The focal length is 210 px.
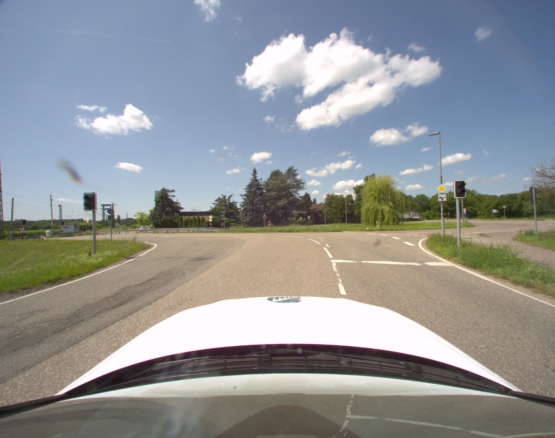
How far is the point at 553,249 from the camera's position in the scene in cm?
884

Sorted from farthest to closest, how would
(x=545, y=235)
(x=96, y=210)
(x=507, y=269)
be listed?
(x=545, y=235) > (x=96, y=210) > (x=507, y=269)

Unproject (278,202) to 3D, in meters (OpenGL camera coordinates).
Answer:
(-0.65, 4.00, -54.90)

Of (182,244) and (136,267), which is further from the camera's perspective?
(182,244)

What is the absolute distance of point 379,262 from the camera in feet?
22.8

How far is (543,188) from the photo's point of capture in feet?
159

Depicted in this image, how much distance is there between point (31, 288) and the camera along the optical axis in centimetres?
544

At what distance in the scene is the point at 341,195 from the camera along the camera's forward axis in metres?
58.9

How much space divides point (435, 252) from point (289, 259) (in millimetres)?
6005

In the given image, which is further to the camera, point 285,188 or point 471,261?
point 285,188

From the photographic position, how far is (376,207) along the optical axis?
34569 mm

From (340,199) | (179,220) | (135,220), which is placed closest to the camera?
(179,220)

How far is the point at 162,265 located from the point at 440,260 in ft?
31.9

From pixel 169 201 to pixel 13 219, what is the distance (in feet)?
80.6

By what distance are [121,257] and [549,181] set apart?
263 ft

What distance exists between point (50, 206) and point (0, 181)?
35.5 ft

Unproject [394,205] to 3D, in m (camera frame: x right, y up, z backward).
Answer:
(18.02, 1.87, -33.09)

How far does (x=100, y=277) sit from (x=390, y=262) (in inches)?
350

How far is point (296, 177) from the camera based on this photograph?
199ft

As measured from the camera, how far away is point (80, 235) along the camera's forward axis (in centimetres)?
3834

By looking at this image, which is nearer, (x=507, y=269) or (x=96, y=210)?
(x=507, y=269)

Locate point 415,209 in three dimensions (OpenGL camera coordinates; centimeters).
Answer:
(4729, 282, -7340)

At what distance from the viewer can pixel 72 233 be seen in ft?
125
